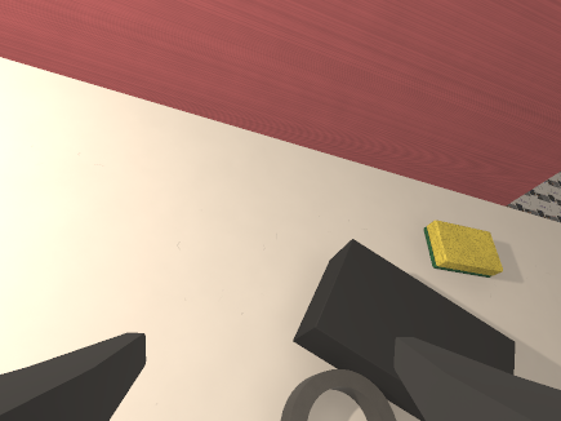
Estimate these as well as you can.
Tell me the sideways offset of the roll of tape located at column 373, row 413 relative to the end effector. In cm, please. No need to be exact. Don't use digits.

nine centimetres to the right

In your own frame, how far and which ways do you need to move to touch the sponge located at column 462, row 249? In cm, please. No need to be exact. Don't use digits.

twenty-five centimetres to the right, one centimetre up, thirty-one centimetres forward

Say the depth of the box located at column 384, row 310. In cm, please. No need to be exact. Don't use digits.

thirty-three centimetres

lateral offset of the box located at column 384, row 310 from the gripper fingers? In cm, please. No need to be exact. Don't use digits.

eleven centimetres to the right

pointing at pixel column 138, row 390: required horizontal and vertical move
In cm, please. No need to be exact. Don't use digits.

eleven centimetres to the left, nine centimetres down

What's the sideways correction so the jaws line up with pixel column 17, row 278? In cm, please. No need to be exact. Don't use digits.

twenty-two centimetres to the left

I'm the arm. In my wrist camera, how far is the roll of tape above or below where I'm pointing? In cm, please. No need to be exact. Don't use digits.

thirteen centimetres down

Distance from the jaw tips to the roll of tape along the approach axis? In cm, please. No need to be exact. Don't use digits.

sixteen centimetres

